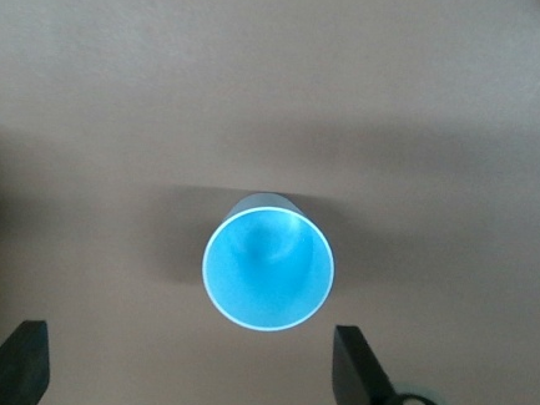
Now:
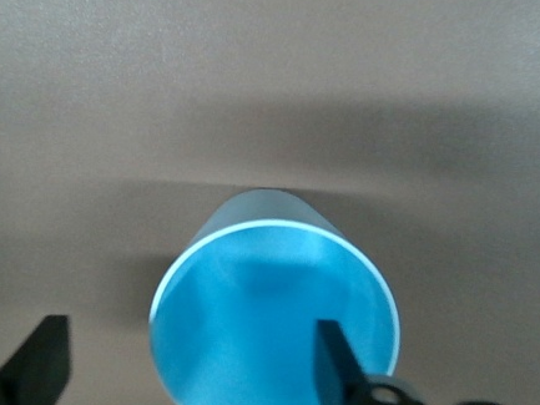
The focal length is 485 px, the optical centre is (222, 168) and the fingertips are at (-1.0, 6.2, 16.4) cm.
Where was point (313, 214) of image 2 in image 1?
[295, 208]
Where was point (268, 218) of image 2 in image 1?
[266, 206]
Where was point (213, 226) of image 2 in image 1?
[232, 214]
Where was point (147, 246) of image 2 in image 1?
[190, 231]
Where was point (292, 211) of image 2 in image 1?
[282, 205]
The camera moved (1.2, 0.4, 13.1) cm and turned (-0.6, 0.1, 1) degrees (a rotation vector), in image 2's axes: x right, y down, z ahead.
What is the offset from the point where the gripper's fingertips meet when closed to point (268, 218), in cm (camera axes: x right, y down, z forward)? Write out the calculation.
Match in image 1: (266, 206)
Lens distortion: small, but the point shifts too little to triangulate reliably
Depth by eye ~ 15.2 cm
Right of the camera = (x - centre x) * depth / focal length = (268 - 222) * 15.2 / 485 = 1.4 cm
Down from the camera = (y - centre y) * depth / focal length = (218 - 168) * 15.2 / 485 = 1.6 cm
From the fingertips = (right, down, depth) - fingertips = (1.4, 1.6, 15.2) - (-1.0, 6.2, 16.4) = (2.4, -4.6, -1.2) cm
Between the fingers? no
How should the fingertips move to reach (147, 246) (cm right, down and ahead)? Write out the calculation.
Match in image 1: (190, 231)
Lens distortion: small
Without the rotation = (190, 231) rotated by (0.6, -0.1, -1) degrees = (190, 226)
Disparity in x = 190 - 147 = 43 px
Pixels from centre = 190 - 222 = -32 px
Depth = (focal length * move right - pixels from centre * move ahead) / disparity = (485 * 1.2 - (-32) * 13.1) / 43 = (582 - (-419.2)) / 43 = 1001.2 / 43 = 23.3 cm
Right of the camera = (x - centre x) * depth / focal length = (147 - 222) * 23.3 / 485 = -3.6 cm
Down from the camera = (y - centre y) * depth / focal length = (246 - 168) * 23.3 / 485 = 3.7 cm
From the fingertips = (right, down, depth) - fingertips = (-3.6, 3.7, 23.3) - (-1.0, 6.2, 16.4) = (-2.6, -2.5, 6.9) cm
Between the fingers? no
